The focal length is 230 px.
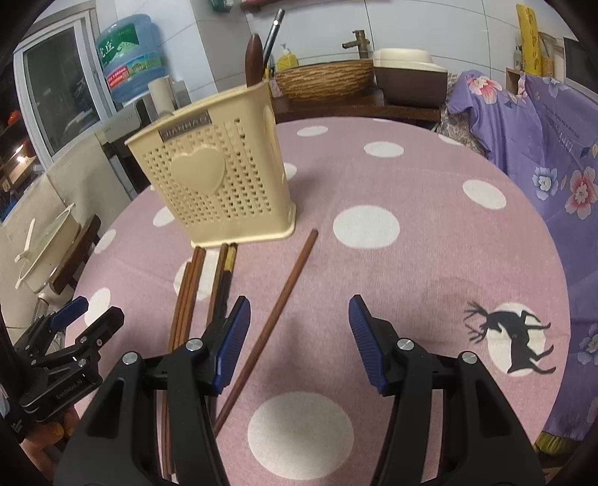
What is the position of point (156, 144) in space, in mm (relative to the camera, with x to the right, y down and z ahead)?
(-129, -87, 164)

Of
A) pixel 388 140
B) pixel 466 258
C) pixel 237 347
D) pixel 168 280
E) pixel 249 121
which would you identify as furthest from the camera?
pixel 388 140

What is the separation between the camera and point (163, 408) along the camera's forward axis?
127mm

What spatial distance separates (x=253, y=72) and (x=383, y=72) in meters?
0.560

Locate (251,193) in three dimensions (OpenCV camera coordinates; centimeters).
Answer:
(-4.5, -4.5, 20.7)

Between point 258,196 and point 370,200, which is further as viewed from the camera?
point 370,200

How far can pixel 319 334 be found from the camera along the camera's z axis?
6.46 inches

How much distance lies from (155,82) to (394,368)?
91.9 cm

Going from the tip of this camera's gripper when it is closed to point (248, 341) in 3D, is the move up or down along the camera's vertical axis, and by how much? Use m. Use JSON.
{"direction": "down", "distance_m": 0.044}

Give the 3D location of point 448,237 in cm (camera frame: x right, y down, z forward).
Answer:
(15.3, -0.4, 19.9)

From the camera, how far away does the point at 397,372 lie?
0.066 meters

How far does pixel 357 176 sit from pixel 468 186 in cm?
16.4

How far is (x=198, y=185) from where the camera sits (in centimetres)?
19.9

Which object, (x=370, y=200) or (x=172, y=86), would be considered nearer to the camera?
(x=370, y=200)

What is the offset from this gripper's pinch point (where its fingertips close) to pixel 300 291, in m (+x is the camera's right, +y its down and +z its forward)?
(0.000, 0.006, 0.066)

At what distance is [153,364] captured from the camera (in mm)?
66

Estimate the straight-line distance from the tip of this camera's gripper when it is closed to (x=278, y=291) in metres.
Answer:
0.073

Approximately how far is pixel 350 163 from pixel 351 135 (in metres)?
0.123

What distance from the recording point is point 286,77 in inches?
25.00

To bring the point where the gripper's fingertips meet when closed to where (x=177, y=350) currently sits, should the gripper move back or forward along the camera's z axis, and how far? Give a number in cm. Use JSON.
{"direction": "back", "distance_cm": 6.0}

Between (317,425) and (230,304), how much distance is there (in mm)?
130

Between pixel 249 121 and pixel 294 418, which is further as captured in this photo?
pixel 249 121

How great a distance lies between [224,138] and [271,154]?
4.4 centimetres

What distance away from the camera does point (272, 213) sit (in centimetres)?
22.6

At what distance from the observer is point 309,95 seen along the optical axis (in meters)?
0.663

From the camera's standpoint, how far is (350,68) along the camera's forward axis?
56.6 cm

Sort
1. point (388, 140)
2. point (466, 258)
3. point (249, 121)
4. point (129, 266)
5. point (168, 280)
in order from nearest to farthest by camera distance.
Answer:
1. point (249, 121)
2. point (466, 258)
3. point (168, 280)
4. point (129, 266)
5. point (388, 140)
